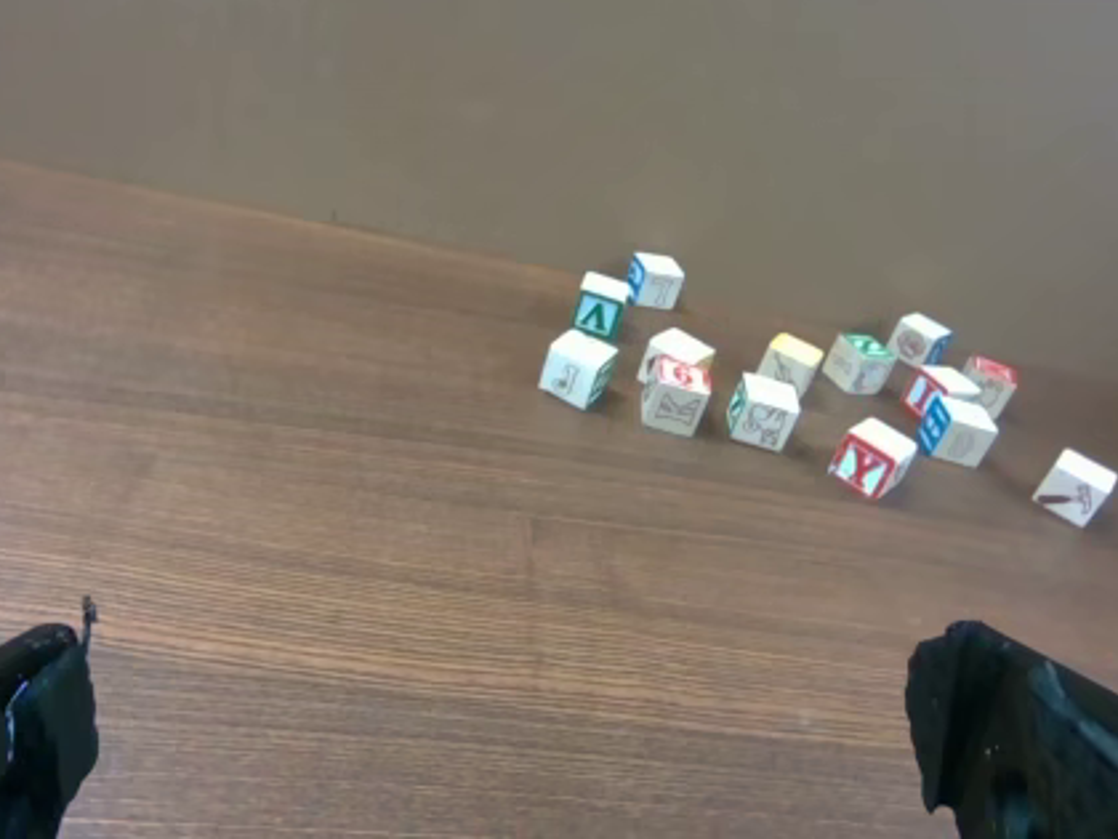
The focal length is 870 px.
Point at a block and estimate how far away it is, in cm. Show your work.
Position in the image: (874, 454)
Endpoints: (842, 440), (901, 476)
Span in pixels = √((901 − 842)² + (476 − 440)²) = 69 px
True span ≈ 3.5 cm
Distance from the camera = focal length × true span / span in pixels = 870 × 3.5 / 69 = 44.1 cm
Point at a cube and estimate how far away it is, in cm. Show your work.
Position in the image: (767, 400)
Endpoints: (730, 402), (796, 422)
Span in pixels = √((796 − 730)² + (422 − 402)²) = 69 px
True span ≈ 3.8 cm
Distance from the camera = focal length × true span / span in pixels = 870 × 3.8 / 69 = 47.9 cm
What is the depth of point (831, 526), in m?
0.45
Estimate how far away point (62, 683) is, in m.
0.09
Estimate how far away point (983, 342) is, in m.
0.69
